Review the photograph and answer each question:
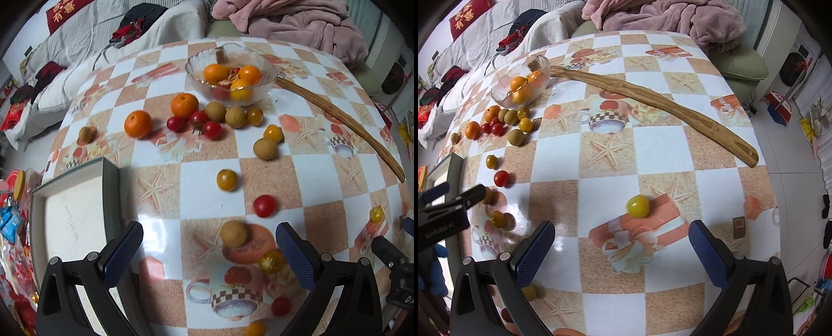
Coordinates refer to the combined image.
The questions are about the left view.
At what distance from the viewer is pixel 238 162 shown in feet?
0.579

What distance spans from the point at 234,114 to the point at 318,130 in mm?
129

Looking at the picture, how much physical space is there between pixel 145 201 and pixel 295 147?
191 millimetres

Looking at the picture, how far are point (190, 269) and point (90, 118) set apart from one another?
311 millimetres

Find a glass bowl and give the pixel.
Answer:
(269,75)

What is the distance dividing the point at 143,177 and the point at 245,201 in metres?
0.119

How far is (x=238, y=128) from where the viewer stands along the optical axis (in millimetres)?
193

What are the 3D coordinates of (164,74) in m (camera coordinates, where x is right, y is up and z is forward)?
(-0.085, 0.196, 0.253)

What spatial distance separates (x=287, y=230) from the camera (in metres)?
0.091

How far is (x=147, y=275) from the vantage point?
0.453ft

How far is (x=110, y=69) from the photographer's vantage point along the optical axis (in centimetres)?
29.4

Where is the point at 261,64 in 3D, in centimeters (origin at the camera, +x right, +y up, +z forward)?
(8.2, 17.6, 19.5)

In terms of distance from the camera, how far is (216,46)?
27.3cm

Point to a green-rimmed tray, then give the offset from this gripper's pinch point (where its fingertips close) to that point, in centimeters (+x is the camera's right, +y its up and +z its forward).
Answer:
(111,191), offset (-11.1, 1.8, 2.7)

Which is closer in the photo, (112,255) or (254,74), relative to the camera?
(112,255)

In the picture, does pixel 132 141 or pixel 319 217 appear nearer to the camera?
pixel 319 217

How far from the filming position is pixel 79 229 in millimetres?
155

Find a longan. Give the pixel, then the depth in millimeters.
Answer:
(234, 234), 131 millimeters

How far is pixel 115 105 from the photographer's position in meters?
0.237

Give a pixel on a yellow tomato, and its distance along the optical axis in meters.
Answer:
[271, 261], 0.119 meters
